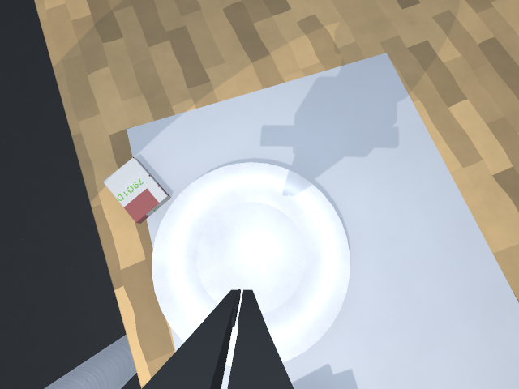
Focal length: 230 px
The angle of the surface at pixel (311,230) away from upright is 71°.
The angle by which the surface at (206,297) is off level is 18°.
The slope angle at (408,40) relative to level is 0°.
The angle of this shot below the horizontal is 78°.
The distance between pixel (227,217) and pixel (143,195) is 10 centimetres.
